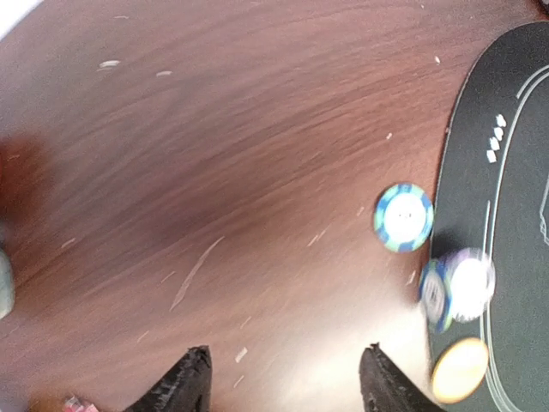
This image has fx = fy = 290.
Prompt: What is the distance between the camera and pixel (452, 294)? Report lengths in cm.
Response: Roughly 14.6 cm.

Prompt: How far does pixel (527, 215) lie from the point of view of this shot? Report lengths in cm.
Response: Roughly 16.7 cm.

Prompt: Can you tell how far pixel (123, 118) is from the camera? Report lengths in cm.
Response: Roughly 17.9 cm.

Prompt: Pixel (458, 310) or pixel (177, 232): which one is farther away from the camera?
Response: Pixel (177, 232).

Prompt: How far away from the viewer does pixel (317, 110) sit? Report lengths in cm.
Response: Roughly 17.5 cm.

